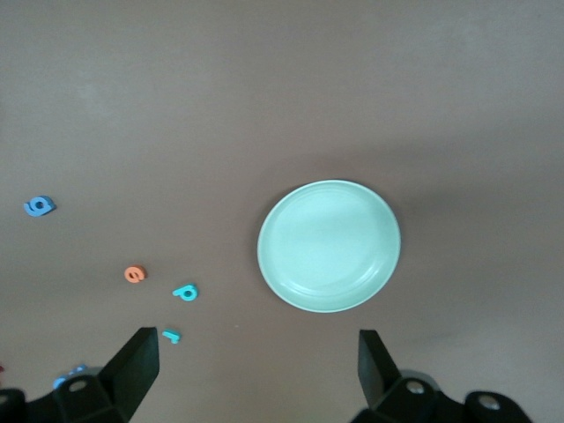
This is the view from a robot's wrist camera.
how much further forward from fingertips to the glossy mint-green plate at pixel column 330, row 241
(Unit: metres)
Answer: around 0.329 metres
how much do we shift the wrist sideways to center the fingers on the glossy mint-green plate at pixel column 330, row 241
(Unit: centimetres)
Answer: 8.0 centimetres right
